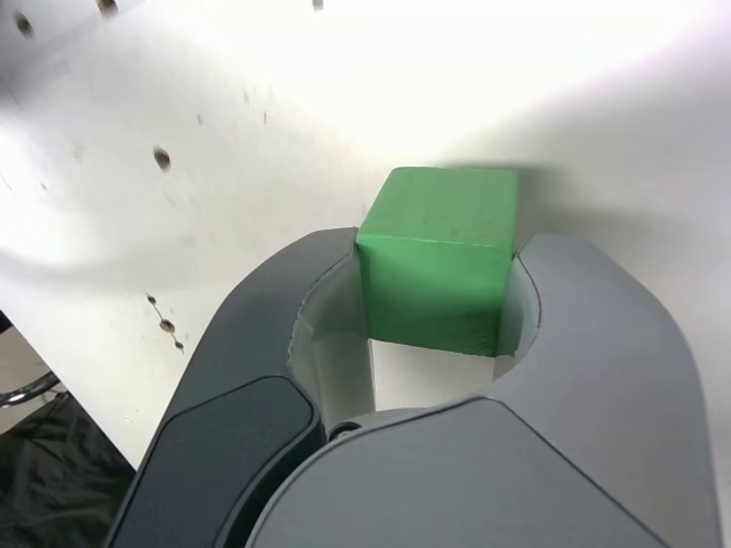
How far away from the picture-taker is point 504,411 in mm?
61

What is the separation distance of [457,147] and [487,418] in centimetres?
13.6

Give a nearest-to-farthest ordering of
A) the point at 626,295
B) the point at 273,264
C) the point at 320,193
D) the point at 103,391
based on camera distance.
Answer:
the point at 626,295 < the point at 273,264 < the point at 320,193 < the point at 103,391

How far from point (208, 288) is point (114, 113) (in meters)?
0.10

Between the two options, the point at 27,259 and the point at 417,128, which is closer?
the point at 417,128

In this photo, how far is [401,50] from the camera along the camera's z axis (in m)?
0.16

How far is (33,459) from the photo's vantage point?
2.080ft

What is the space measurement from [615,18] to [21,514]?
82.1cm

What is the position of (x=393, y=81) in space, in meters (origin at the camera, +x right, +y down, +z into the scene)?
(0.012, -0.074, 0.170)

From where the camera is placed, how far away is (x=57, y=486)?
640mm

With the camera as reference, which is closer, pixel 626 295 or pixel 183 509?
pixel 183 509

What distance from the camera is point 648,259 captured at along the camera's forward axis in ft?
0.58

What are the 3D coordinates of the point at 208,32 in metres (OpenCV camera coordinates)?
(-0.063, -0.099, 0.181)

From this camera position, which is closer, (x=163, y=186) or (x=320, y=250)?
(x=320, y=250)

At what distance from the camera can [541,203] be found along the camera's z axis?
0.581ft

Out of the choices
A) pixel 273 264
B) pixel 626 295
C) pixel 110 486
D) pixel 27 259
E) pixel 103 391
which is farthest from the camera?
pixel 110 486

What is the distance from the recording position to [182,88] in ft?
0.65

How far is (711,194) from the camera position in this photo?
0.517ft

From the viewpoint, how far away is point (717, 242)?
16.5 centimetres

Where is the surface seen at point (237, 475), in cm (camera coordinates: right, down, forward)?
(-1.7, 2.8, 6.2)

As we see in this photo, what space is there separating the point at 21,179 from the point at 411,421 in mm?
296

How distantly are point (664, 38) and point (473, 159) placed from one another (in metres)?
0.07
